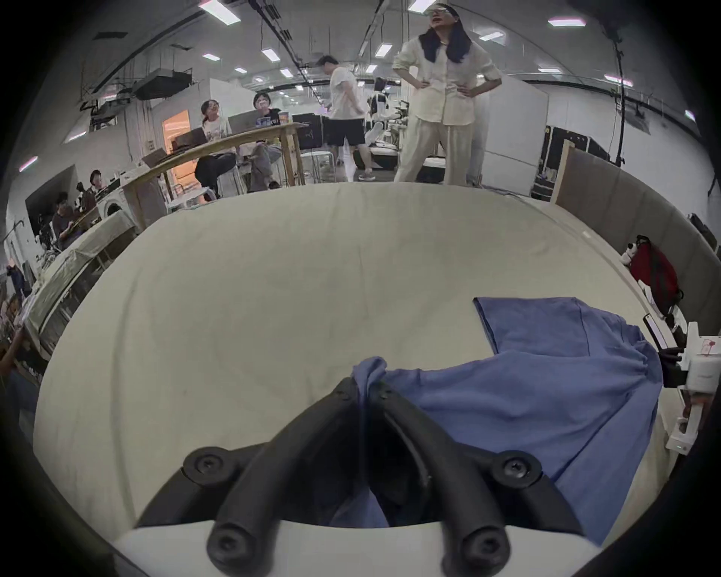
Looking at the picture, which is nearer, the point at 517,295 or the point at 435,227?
the point at 517,295

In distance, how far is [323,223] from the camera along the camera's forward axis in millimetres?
444

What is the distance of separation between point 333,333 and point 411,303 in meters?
0.106

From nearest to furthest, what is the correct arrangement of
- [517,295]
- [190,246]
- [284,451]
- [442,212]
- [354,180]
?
[284,451] < [517,295] < [190,246] < [442,212] < [354,180]

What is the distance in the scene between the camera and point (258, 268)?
0.324m

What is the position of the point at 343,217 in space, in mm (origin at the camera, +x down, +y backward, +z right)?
(-162, -464, -40)

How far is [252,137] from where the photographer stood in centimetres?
107.7

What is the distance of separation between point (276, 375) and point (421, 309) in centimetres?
18.3

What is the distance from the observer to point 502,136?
6.347 ft

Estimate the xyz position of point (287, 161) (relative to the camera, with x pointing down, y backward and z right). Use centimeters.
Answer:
(-90.2, -128.0, -52.2)

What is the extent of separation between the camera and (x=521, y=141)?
1.906 metres

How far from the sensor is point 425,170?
233.3 centimetres

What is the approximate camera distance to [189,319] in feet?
0.787

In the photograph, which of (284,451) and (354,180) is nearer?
(284,451)

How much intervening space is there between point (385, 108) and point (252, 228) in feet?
10.505

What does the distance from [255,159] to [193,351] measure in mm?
2157

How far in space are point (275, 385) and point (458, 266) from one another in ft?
1.021

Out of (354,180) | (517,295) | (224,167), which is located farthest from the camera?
(354,180)

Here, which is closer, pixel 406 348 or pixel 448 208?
pixel 406 348

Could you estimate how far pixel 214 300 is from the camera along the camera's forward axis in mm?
269

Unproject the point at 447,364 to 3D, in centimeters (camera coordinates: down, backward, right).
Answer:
(7.8, -20.0, 8.9)

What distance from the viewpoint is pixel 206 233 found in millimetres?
446

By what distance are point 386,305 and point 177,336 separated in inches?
11.43
